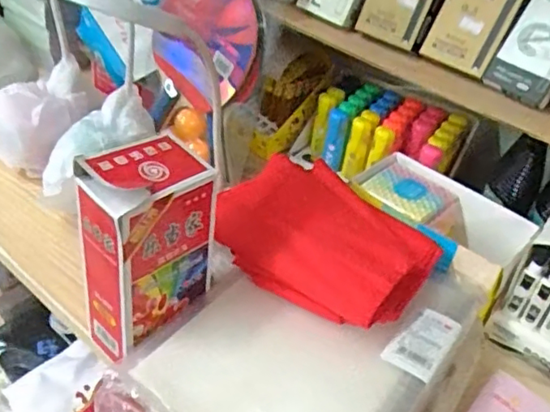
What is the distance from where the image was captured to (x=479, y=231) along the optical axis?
0.639 m

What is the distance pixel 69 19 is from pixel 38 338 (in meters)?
0.443

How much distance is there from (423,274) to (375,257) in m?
0.052

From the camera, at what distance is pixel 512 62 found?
56.0cm

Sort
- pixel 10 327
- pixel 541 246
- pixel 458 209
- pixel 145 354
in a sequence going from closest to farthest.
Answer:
pixel 145 354 < pixel 541 246 < pixel 458 209 < pixel 10 327

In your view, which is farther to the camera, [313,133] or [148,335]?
[313,133]

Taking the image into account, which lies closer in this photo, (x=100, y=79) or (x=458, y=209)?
(x=458, y=209)

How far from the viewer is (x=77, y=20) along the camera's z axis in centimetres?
80.3

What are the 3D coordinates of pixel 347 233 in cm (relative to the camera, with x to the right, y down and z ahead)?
(6.6, 2.5, 53.3)

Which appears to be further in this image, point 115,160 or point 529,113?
point 529,113

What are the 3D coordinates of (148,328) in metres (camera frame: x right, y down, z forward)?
(-0.109, 0.106, 0.508)

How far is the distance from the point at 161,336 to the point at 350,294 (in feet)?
0.546

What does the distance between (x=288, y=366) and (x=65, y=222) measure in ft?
1.115

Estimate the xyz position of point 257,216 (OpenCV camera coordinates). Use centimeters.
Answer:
(-1.6, 1.0, 55.6)

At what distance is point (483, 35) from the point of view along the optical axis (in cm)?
57.5

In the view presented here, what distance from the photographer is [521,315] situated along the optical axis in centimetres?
58.3

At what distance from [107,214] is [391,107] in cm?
46.2

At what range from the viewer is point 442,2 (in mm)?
592

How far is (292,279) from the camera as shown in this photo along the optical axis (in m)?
0.527

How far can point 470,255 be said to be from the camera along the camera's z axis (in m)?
0.571

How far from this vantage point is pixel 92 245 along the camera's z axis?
1.513 ft

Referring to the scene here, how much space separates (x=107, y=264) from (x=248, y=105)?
1.245 feet

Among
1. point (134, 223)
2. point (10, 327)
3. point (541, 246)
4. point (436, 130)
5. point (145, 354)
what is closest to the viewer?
point (134, 223)
